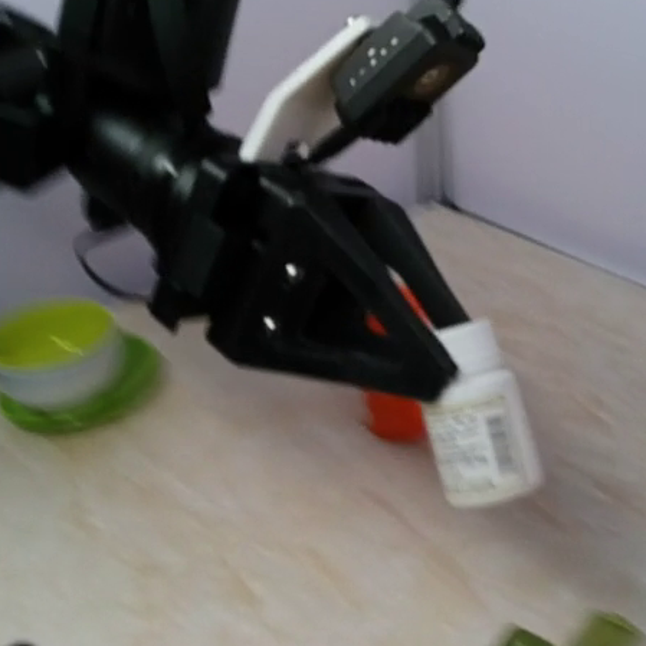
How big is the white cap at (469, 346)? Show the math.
Physical size ~ 1.8 cm
Edge pixels: (463, 323), (477, 373)
Size in pixels = sqrt((477 - 463)**2 + (373 - 323)**2) = 52 px
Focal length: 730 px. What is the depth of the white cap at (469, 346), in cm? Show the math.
Depth = focal length * physical size / size in pixels = 730 * 1.8 / 52 = 25.3 cm
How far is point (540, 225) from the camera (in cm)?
91.1
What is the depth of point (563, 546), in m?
0.443
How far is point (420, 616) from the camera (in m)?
0.404
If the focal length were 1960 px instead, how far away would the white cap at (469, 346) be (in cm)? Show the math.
Depth = focal length * physical size / size in pixels = 1960 * 1.8 / 52 = 67.8 cm
